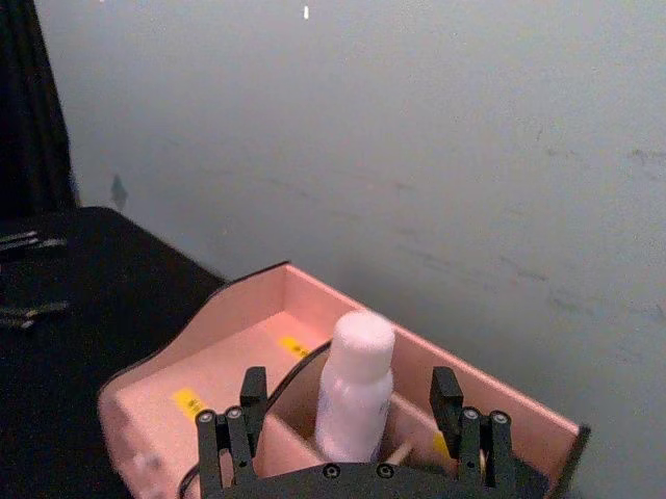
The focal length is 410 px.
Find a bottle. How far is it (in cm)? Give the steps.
Position in the image: (353, 391)
Endpoints: (319, 382), (392, 390)
Size in the image = √((392 − 319)² + (390 − 382)²) = 73 px
Physical size ≈ 4.4 cm
Distance from the camera = focal length × physical size / size in the image = 410 × 4.4 / 73 = 24.7 cm
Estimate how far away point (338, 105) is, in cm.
40.1
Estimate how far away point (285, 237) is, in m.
0.52
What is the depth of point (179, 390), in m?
0.32
